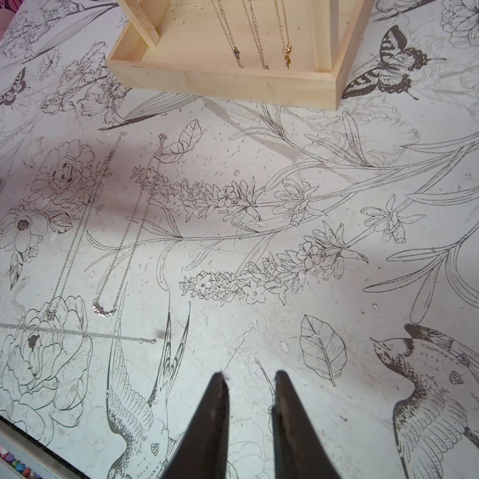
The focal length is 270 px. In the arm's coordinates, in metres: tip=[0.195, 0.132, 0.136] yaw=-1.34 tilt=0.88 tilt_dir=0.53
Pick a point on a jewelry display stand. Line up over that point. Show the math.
Jewelry display stand: at (170, 54)
Spot straight below the gripper: (303, 365)
Error right in the image: about -0.156 m
Error up in the image: about 0.363 m
Image right, in the arm's axes = (cos(yaw), sin(yaw)) = (cos(-1.34), sin(-1.34)) = (0.229, -0.973)
Image up, in the arm's axes = (-sin(yaw), cos(yaw)) = (0.973, 0.229)
Move = error right * image right + error up * image up = -0.156 * (0.229, -0.973) + 0.363 * (0.973, 0.229) = (0.317, 0.235) m
New position = tip + move = (0.195, 0.132) + (0.317, 0.235) = (0.512, 0.367) m
Length of the move = sqrt(0.317^2 + 0.235^2) = 0.395 m
Lined up already (within 0.02 m)? 0.395 >= 0.02, so no
